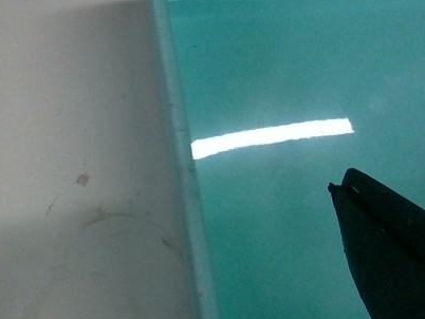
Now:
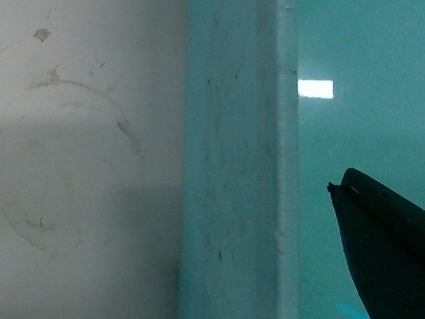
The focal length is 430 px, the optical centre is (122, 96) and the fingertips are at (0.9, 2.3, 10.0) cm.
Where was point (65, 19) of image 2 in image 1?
[98, 162]
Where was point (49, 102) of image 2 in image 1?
[101, 236]
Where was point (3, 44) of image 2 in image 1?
[53, 195]
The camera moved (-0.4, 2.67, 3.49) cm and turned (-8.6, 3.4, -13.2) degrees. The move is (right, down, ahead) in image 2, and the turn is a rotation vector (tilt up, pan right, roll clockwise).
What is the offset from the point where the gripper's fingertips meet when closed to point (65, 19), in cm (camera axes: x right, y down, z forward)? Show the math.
In image 1: (98, 162)
Lens distortion: small
Corrected for the turn = (98, 162) rotated by (8.6, -3.4, 13.2) degrees = (66, 88)
Shift in y = 88 − 19 = 69 px
Pixels from centre = 88 − 96 = -8 px
Depth = (focal length × move down − pixels from centre × move ahead) ÷ shift = (430 × 2.67 − (-8) × 3.49) ÷ 69 = (1148.1 − (-27.92)) ÷ 69 = 1176.02 ÷ 69 = 17.0 cm
Right of the camera = (x − centre x) × depth ÷ focal length = (65 − 122) × 17.0 ÷ 430 = -2.3 cm
Down from the camera = (y − centre y) × depth ÷ focal length = (19 − 96) × 17.0 ÷ 430 = -3.0 cm
From the fingertips = (right, down, depth) − fingertips = (-2.3, -3.0, 17.0) − (0.9, 2.3, 10.0) = (-3.2, -5.3, 7.0) cm
Would the fingertips close on that exact spot? no
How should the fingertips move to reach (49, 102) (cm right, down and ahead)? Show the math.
In image 1: (101, 236)
Lens distortion: small
Corrected for the turn = (101, 236) rotated by (8.6, -3.4, 13.2) degrees = (53, 158)
Shift in y = 158 − 102 = 56 px
Pixels from centre = 158 − 96 = 62 px
Depth = (focal length × move down − pixels from centre × move ahead) ÷ shift = (430 × 2.67 − 62 × 3.49) ÷ 56 = (1148.1 − 216.38) ÷ 56 = 931.72 ÷ 56 = 16.6 cm
Right of the camera = (x − centre x) × depth ÷ focal length = (49 − 122) × 16.6 ÷ 430 = -2.8 cm
Down from the camera = (y − centre y) × depth ÷ focal length = (102 − 96) × 16.6 ÷ 430 = 0.2 cm
From the fingertips = (right, down, depth) − fingertips = (-2.8, 0.2, 16.6) − (0.9, 2.3, 10.0) = (-3.7, -2.1, 6.6) cm
Would the fingertips close on that exact spot? no
